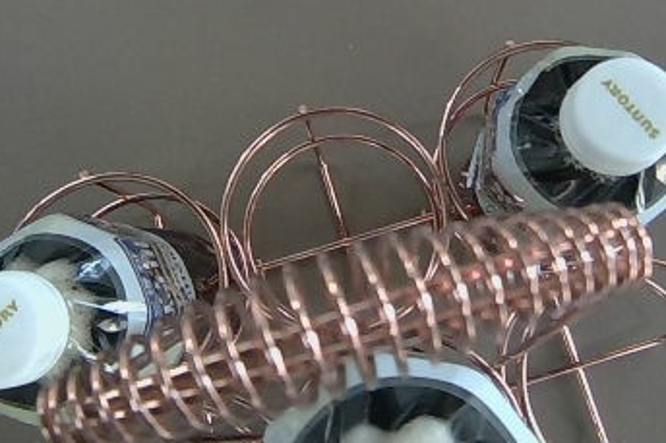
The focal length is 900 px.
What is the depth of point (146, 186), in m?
0.455
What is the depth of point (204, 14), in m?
0.478
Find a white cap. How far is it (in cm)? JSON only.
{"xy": [4, 324], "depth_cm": 22.8}
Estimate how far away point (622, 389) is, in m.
0.427
